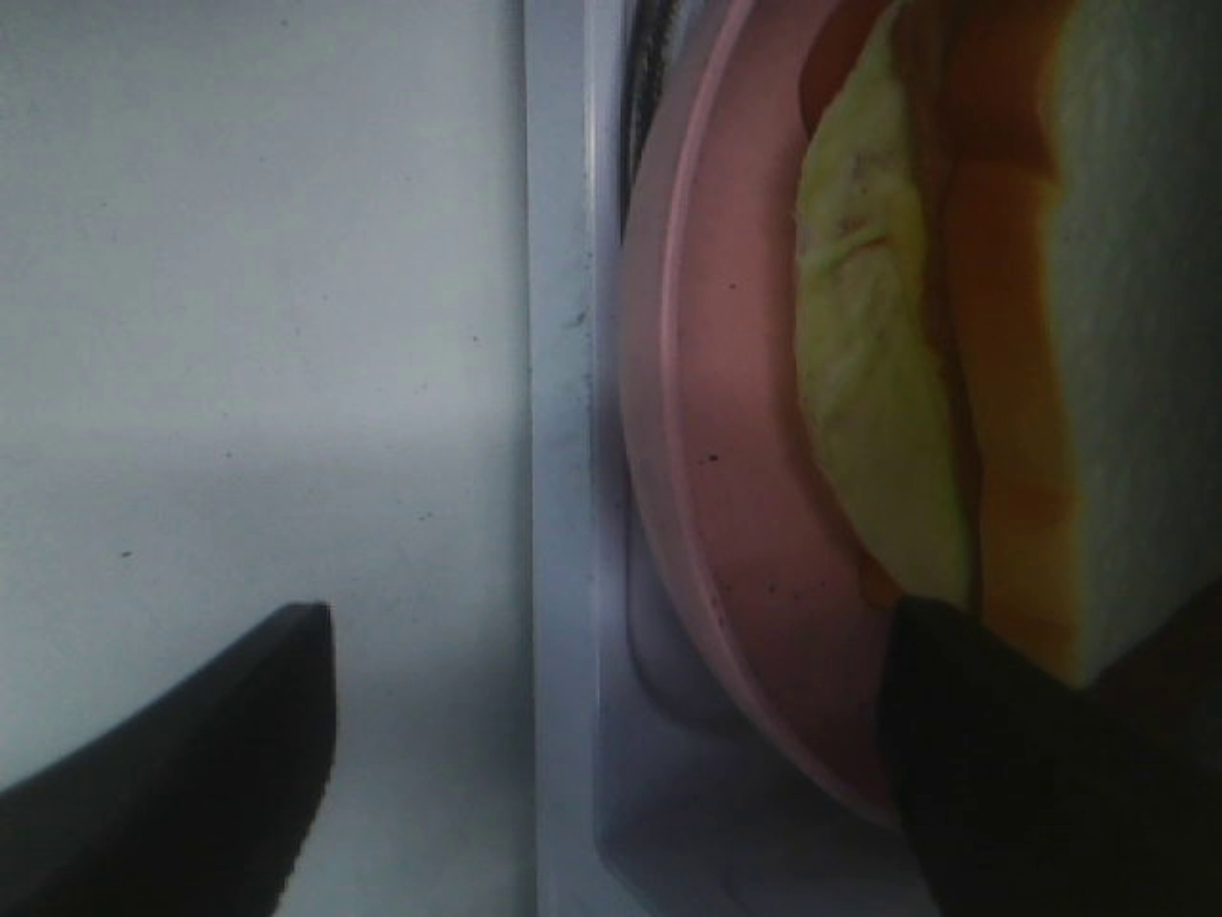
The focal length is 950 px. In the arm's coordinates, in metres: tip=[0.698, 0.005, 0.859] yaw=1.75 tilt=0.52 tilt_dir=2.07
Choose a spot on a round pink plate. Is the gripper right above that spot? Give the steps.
Round pink plate: pixel (753, 543)
Spot straight below the gripper: (366, 469)
Offset right in the image ≈ 0.064 m
Offset up in the image ≈ -0.010 m
Image right, in the arm's axes = (cos(yaw), sin(yaw)) = (cos(1.75), sin(1.75)) = (-0.178, 0.984)
Image up, in the arm's axes = (-sin(yaw), cos(yaw)) = (-0.984, -0.178)
Move = offset right × image right + offset up × image up = 0.064 × (-0.178, 0.984) + (-0.010) × (-0.984, -0.178) = (-0.002, 0.065) m
New position = tip + move = (0.698, 0.005) + (-0.002, 0.065) = (0.696, 0.070) m
Distance to move = √((-0.002)² + 0.065²) = 0.065 m
Lined up (within 0.02 m)? 0.065 ≥ 0.02, so no
